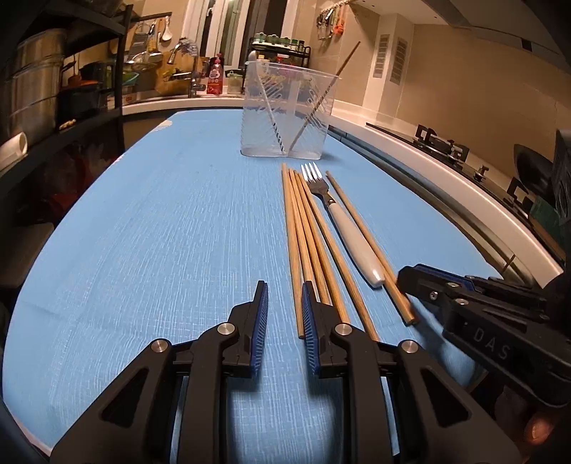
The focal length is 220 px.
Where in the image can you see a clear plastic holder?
(289, 107)

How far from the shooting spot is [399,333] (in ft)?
0.38

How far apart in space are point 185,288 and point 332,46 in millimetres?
1342

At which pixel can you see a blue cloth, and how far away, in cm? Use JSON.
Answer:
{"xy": [161, 232], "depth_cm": 15.8}

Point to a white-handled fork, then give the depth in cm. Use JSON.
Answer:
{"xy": [352, 236], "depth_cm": 17.6}

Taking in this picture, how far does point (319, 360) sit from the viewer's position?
0.212ft

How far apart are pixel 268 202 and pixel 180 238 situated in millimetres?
97

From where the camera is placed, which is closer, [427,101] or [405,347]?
[405,347]

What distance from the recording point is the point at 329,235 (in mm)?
182

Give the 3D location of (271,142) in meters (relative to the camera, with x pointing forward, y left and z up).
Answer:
(0.330, 0.024, 0.144)

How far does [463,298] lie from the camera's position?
75mm

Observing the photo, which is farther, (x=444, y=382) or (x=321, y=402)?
(x=321, y=402)

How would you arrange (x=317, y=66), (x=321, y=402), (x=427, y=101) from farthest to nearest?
(x=317, y=66)
(x=427, y=101)
(x=321, y=402)

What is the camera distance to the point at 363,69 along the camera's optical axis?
91.7 centimetres

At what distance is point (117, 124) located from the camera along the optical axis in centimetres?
62.8

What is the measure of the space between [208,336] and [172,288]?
65 mm

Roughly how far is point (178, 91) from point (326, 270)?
1.43 m

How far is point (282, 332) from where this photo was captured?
0.362 feet

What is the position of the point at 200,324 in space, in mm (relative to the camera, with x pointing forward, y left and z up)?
(105, 47, -50)

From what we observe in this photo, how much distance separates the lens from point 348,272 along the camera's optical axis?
0.488 feet
